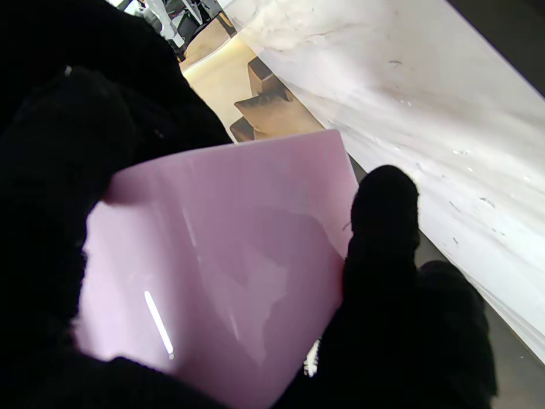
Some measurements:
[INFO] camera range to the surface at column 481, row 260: 341 millimetres.
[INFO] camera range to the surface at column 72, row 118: 61 millimetres.
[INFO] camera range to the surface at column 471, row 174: 226 millimetres.
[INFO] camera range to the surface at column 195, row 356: 71 millimetres.
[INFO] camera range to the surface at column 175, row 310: 70 millimetres.
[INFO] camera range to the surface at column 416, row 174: 335 millimetres.
